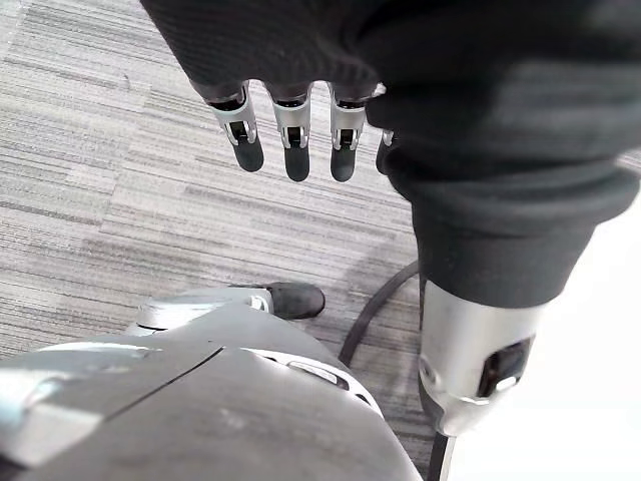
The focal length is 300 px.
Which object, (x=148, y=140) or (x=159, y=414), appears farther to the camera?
(x=148, y=140)

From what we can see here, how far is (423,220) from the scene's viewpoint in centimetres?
6.7

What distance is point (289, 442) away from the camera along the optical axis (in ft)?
0.274

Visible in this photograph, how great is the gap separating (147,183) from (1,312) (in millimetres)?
302

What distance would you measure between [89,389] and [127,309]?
495mm

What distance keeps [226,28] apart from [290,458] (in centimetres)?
10.9

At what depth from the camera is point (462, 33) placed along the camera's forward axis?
0.147 ft

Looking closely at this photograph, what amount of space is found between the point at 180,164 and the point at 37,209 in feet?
0.805

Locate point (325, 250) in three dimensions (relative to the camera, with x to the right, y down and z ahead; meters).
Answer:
(-0.008, 0.000, 0.573)

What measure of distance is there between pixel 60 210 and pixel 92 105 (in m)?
0.209

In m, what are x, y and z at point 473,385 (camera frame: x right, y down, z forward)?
(0.038, 0.035, 0.079)

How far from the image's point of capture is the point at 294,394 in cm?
10.8

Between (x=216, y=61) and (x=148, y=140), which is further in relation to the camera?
(x=148, y=140)

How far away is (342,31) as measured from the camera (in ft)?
0.207

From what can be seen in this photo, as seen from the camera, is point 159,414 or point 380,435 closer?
point 159,414

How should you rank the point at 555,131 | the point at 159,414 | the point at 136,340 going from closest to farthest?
1. the point at 555,131
2. the point at 159,414
3. the point at 136,340

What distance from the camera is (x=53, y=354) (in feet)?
0.382

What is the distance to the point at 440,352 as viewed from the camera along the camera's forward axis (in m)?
0.080

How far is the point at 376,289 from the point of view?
57.1 cm

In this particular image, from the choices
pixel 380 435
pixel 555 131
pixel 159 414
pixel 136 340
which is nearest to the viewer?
pixel 555 131

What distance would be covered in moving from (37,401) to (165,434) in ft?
0.123

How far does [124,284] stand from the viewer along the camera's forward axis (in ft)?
1.685

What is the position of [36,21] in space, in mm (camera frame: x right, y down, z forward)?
(-585, -457, 590)
